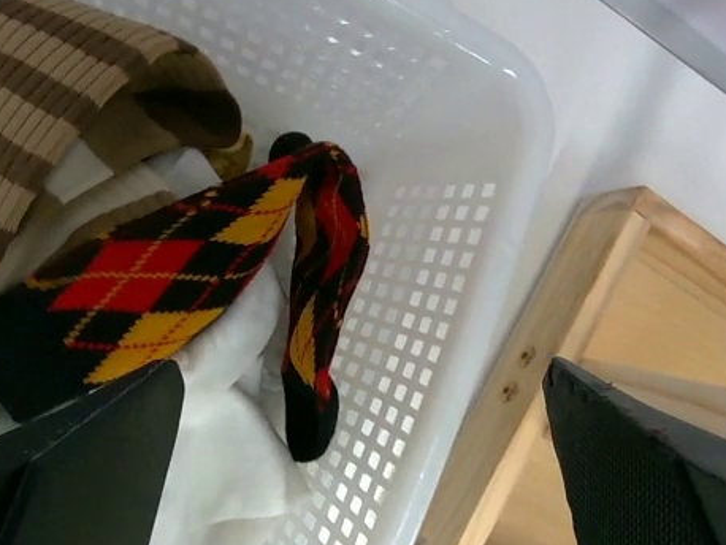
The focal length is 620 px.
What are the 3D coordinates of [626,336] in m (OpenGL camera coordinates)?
(0.162, -0.040, -0.382)

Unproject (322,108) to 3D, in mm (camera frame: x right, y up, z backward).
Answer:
(-20, 81, -311)

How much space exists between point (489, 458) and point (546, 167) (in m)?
0.154

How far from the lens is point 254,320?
0.906 feet

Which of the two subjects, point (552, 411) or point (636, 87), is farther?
point (636, 87)

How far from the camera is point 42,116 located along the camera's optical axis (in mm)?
210

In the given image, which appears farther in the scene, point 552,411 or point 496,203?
point 496,203

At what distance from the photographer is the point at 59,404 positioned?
0.231 m

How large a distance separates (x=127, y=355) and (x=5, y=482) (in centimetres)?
16.7

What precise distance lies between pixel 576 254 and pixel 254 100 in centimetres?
19.5

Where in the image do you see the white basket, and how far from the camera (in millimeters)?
[439, 122], 281 millimeters

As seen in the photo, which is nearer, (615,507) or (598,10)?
(615,507)

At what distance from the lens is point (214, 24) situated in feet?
0.897

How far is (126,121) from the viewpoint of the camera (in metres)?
0.234

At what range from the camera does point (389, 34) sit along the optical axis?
248 mm

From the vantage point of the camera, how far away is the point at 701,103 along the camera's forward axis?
40.4 cm

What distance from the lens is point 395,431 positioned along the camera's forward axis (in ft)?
0.834

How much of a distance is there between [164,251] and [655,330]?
1.000 ft
